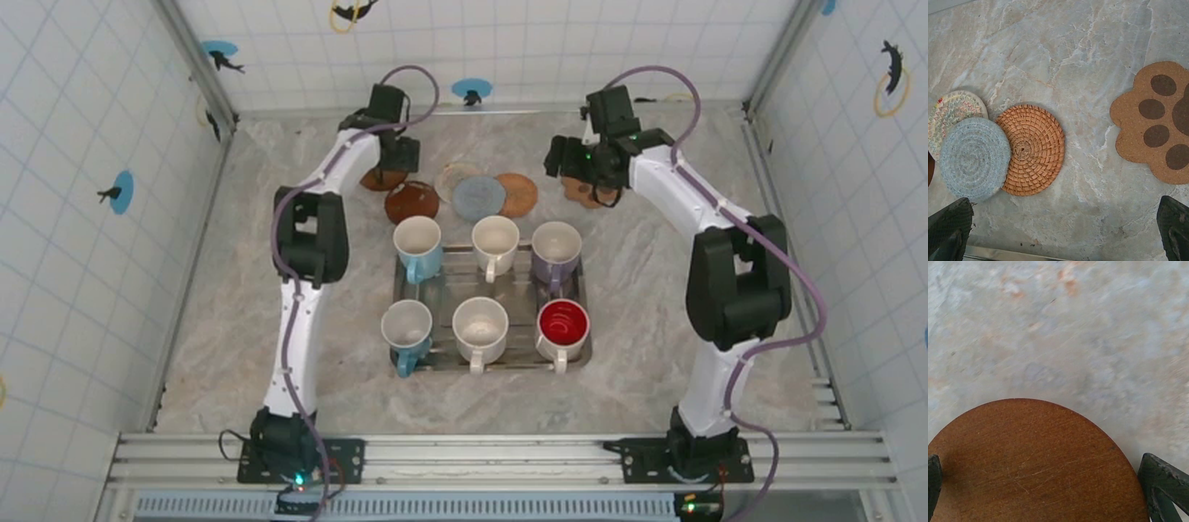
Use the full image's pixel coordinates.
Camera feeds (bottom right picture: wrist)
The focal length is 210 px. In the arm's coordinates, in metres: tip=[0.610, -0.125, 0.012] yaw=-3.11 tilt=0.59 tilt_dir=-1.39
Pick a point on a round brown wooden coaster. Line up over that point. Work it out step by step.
Round brown wooden coaster: at (1033, 467)
Where the gripper would land: (1040, 465)
Offset right in the image ≈ -0.002 m
Offset up in the image ≈ 0.001 m
Image right, in the arm's axes = (cos(yaw), sin(yaw)) = (cos(-3.11), sin(-3.11)) = (-1.000, -0.032)
Image up, in the arm's axes = (-sin(yaw), cos(yaw)) = (0.032, -1.000)
Move = offset right × image right + offset up × image up = -0.002 × (-1.000, -0.032) + 0.001 × (0.032, -1.000) = (0.002, -0.001) m
Goal = tip + move = (0.610, -0.125) + (0.002, -0.001) = (0.612, -0.126) m
Distance to move = √(0.002² + (-0.001)²) = 0.002 m
Lined up before moving (within 0.02 m)? 0.002 < 0.02, so yes
